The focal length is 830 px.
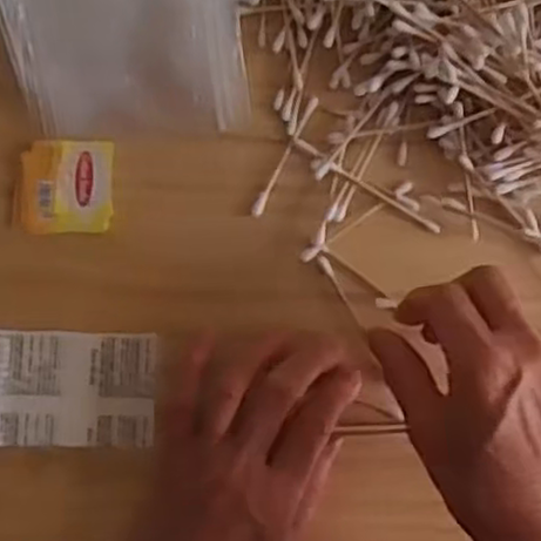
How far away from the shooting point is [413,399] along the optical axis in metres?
0.370

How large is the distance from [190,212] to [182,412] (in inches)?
4.00

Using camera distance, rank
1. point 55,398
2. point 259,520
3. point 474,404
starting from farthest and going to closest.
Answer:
point 55,398 > point 259,520 > point 474,404

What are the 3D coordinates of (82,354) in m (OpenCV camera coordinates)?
(-0.096, 0.043, 0.424)

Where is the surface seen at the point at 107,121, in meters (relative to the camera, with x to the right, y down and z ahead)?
(-0.085, -0.078, 0.431)

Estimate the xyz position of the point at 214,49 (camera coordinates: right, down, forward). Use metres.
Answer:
(-0.029, -0.114, 0.428)

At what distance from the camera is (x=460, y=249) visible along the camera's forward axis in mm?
436

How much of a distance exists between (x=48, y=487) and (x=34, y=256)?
0.118m

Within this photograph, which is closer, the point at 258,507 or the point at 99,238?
the point at 258,507

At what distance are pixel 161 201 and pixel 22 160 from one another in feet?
0.246

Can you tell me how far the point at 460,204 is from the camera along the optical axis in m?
0.432

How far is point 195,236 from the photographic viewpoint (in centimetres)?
42.6

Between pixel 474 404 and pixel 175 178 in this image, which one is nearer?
pixel 474 404

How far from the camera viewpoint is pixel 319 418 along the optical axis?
395 millimetres

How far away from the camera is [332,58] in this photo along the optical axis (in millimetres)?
439

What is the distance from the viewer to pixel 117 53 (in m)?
0.425

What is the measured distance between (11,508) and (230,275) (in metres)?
0.161

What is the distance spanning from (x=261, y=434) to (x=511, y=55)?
220 millimetres

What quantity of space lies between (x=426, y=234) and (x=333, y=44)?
11.2cm

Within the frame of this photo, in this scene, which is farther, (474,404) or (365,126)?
(365,126)

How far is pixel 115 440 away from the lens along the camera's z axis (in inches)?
16.46

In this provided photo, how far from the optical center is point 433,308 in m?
0.368

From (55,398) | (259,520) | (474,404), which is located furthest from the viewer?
(55,398)
